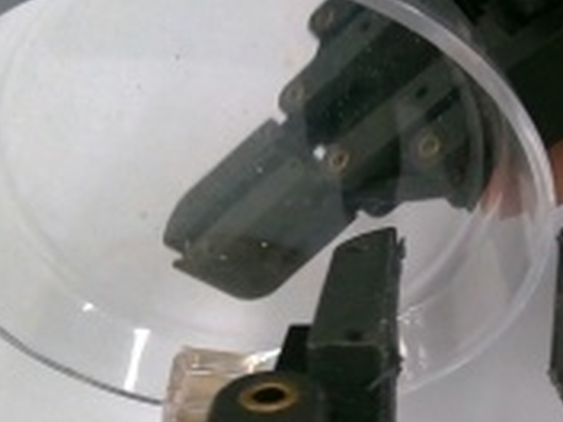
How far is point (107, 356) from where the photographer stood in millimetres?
114

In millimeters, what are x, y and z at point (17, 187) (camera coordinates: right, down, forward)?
(-34, -3, 100)

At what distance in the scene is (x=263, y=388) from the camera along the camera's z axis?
2.95 inches

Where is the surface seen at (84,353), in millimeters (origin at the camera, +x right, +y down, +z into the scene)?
(-29, 22, 111)

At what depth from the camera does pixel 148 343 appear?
0.391ft

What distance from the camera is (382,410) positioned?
0.247 feet

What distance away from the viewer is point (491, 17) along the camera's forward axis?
0.493 feet

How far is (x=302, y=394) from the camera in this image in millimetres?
73

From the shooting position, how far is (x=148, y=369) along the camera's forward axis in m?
0.119

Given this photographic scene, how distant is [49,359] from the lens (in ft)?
0.352

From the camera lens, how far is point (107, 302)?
0.114 m

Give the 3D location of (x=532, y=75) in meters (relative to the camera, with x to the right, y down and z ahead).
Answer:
(0.050, -0.028, 0.136)
